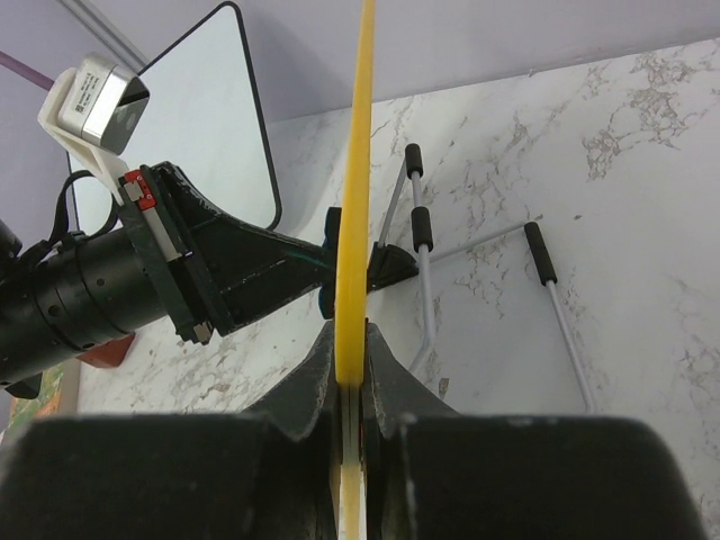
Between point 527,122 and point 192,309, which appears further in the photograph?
point 527,122

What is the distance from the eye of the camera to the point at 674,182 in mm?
280

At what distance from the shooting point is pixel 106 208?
0.67m

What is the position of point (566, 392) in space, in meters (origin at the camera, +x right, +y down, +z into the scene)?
(0.118, 0.068, 0.246)

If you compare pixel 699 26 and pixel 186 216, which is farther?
pixel 699 26

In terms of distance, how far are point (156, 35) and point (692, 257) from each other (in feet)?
2.62

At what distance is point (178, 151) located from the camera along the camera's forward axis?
1.914ft

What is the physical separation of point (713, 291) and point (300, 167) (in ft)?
1.60

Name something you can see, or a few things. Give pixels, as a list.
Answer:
- wire stand (422, 242)

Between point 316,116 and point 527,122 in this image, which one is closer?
point 527,122

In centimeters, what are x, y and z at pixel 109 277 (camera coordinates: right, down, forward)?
(-13.1, 0.3, 23.0)

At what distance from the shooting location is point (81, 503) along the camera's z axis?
0.100 feet

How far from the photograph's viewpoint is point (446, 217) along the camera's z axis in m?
0.38

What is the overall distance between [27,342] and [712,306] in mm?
356

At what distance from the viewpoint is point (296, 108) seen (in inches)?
27.42

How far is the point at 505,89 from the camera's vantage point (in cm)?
43.9

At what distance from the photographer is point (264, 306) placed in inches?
10.21

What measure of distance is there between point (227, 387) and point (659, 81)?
17.72 inches
